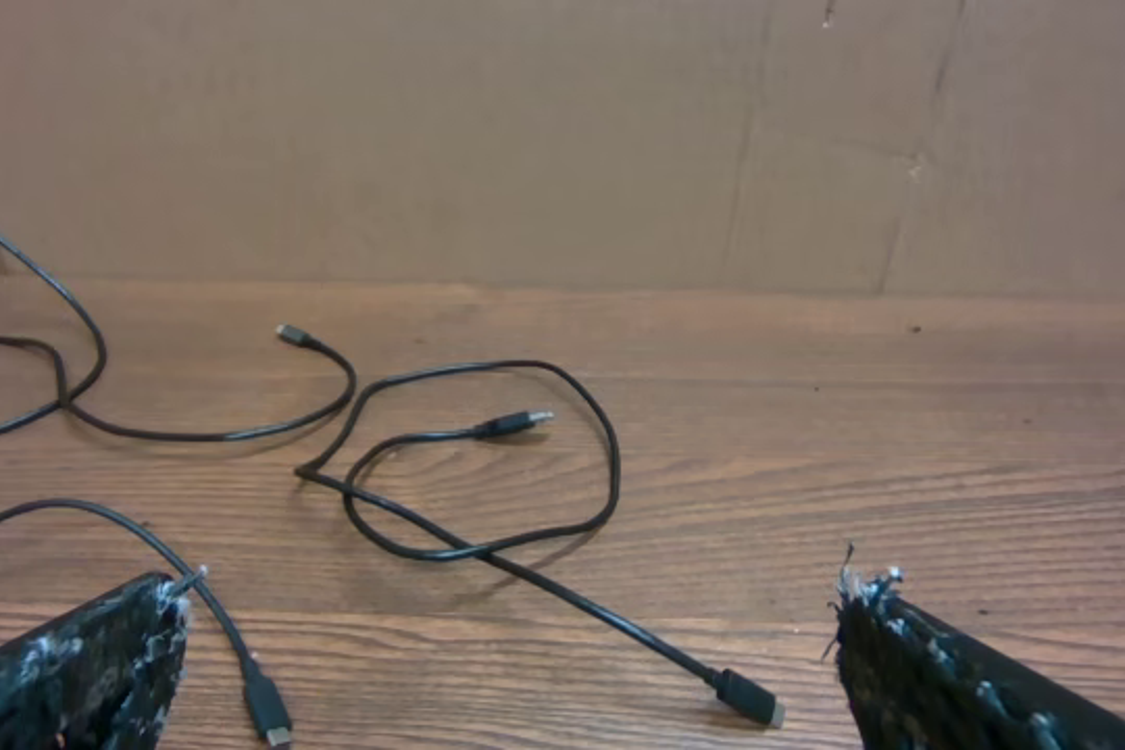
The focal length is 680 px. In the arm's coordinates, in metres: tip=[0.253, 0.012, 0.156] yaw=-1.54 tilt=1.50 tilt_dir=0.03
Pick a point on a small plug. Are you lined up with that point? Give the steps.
Small plug: at (523, 419)
Going straight down, the gripper lands: below the image
Offset right in the image ≈ 0.003 m
Offset up in the image ≈ 0.284 m
Image right, in the arm's axes = (cos(yaw), sin(yaw)) = (cos(-1.54), sin(-1.54)) = (0.031, -1.000)
Image up, in the arm's axes = (-sin(yaw), cos(yaw)) = (1.000, 0.031)
Move = offset right · image right + offset up · image up = 0.003 · (0.031, -1.000) + 0.284 · (1.000, 0.031) = (0.284, 0.006) m
Target = tip + move = (0.253, 0.012) + (0.284, 0.006) = (0.537, 0.018) m
Length of the move = √(0.284² + 0.006²) = 0.284 m
Lined up (within 0.02 m)? 0.284 ≥ 0.02, so no
